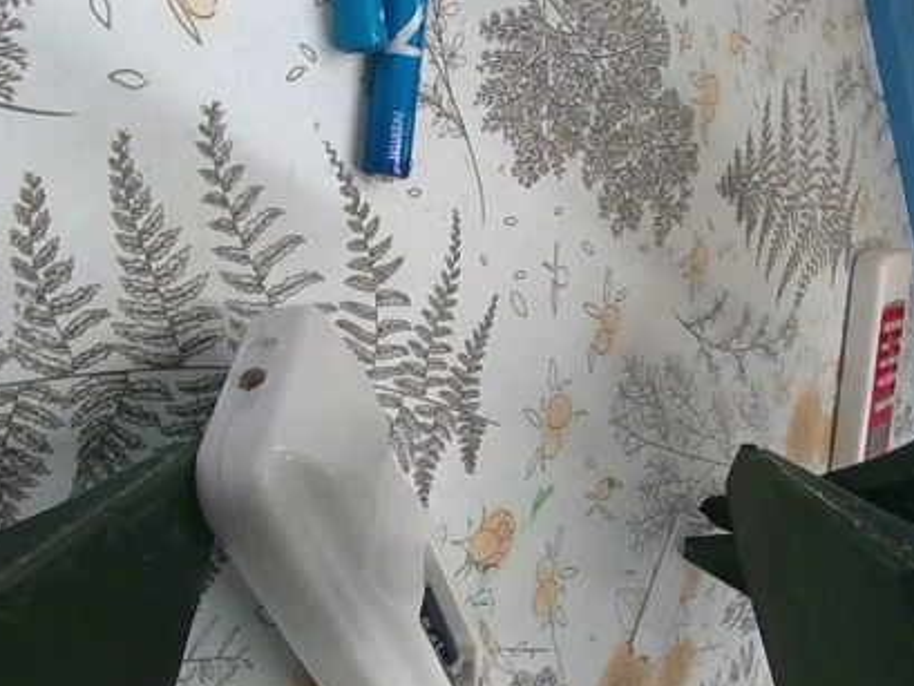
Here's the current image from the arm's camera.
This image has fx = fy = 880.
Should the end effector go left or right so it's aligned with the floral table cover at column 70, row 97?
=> From what I can see, left.
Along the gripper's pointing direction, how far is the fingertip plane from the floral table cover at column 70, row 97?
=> That'd be 5 cm.
